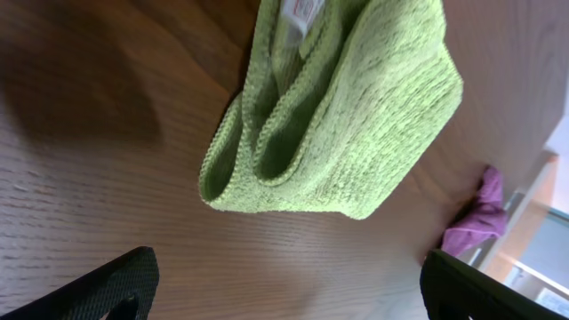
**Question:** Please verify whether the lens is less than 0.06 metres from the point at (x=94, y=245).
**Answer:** No

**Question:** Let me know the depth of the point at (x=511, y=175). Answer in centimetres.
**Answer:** Close to 68.7 centimetres.

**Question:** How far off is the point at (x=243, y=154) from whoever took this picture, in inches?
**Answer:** Around 4.9 inches.

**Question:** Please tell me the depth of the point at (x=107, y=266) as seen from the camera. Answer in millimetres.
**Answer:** 76 millimetres.

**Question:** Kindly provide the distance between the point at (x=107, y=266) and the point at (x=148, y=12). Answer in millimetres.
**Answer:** My estimate is 84 millimetres.

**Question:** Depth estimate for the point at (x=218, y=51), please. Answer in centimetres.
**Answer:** Roughly 12.2 centimetres.

